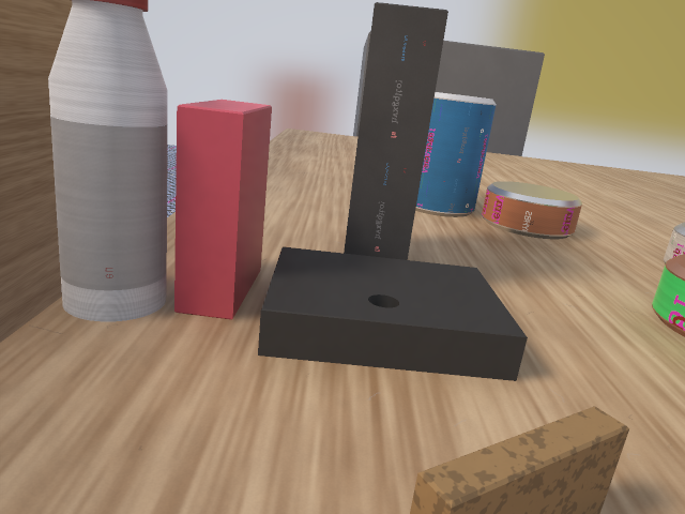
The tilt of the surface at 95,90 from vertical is 2°.
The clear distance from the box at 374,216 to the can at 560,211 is 128 mm.
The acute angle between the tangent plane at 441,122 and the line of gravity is 0°.
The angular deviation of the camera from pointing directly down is 71°.
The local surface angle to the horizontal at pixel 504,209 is 90°.
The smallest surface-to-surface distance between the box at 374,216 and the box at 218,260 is 47 mm.
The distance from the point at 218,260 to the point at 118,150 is 62 mm.
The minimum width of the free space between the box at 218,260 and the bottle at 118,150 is 7 mm.
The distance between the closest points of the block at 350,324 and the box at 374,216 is 5 mm.
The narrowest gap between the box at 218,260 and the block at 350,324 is 13 mm.
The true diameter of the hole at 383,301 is 14 mm.
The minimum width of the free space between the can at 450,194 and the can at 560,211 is 8 mm.
